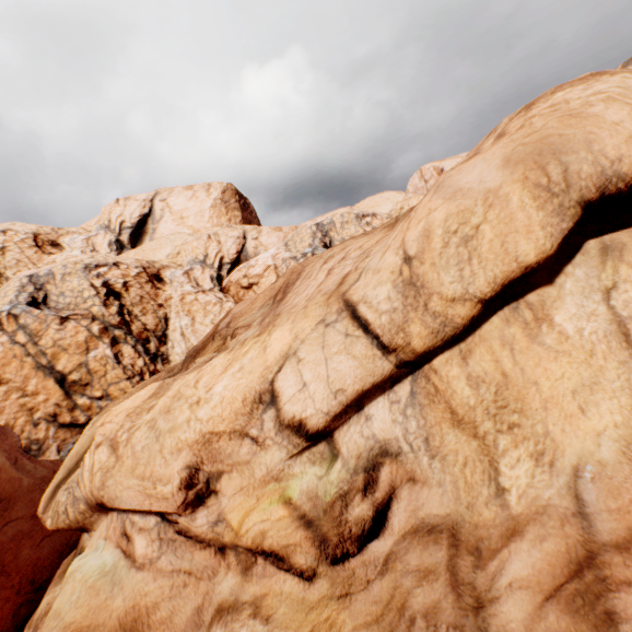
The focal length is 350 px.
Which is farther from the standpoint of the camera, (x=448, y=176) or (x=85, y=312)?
(x=85, y=312)

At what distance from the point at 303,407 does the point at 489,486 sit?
3.34 m

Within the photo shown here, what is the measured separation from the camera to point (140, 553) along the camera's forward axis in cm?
737

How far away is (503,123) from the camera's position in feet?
26.2

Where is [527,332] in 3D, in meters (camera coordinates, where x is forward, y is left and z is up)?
(5.94, -3.59, -0.28)

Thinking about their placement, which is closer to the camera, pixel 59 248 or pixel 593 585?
pixel 593 585

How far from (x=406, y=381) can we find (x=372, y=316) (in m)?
1.42

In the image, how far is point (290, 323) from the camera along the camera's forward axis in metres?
7.64

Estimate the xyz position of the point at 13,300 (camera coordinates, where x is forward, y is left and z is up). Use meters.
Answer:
(29.14, 25.14, 1.36)

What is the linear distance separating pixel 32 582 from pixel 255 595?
9622 mm

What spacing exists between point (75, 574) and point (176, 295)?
31317 millimetres

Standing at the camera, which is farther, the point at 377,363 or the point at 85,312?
the point at 85,312

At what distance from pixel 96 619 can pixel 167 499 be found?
10.5ft

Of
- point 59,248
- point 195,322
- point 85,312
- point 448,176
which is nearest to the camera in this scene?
point 448,176

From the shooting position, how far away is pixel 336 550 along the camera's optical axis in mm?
6511

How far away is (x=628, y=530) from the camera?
15.3 feet

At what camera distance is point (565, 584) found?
506 cm

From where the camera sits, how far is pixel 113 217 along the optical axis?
232ft

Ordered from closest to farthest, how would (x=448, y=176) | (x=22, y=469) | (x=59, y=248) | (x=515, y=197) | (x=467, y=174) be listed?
(x=515, y=197), (x=467, y=174), (x=448, y=176), (x=22, y=469), (x=59, y=248)

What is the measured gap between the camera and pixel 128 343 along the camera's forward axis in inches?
1255

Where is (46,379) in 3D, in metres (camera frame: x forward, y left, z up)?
(28.68, 21.88, -5.14)

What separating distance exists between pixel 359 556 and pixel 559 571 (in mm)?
3062

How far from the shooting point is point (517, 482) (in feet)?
17.8
